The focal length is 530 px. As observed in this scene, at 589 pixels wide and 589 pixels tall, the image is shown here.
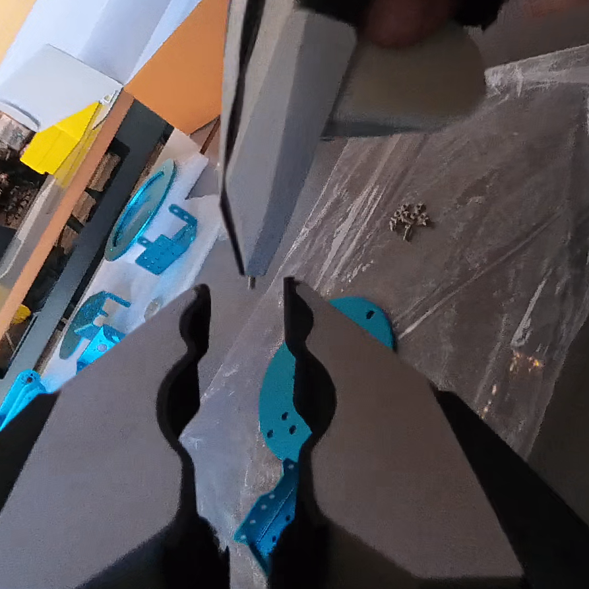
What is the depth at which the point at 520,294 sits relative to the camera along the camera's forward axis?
0.186 m

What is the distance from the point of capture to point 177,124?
612 millimetres

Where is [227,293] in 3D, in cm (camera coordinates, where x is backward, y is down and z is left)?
(-35.0, 0.1, 4.7)

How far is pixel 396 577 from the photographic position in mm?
64

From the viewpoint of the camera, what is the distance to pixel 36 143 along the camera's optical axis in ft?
5.017

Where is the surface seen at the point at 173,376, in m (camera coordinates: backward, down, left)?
(-0.095, 0.015, 0.023)

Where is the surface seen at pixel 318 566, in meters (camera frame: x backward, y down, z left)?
(-0.071, 0.038, -0.003)

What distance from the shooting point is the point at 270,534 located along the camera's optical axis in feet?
0.673

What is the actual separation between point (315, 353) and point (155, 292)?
358mm

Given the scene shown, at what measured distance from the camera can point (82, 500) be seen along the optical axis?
70 millimetres

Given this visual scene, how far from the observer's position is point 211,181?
0.486 meters

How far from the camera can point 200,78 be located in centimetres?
51.8

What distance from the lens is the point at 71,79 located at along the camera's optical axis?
61.4 cm
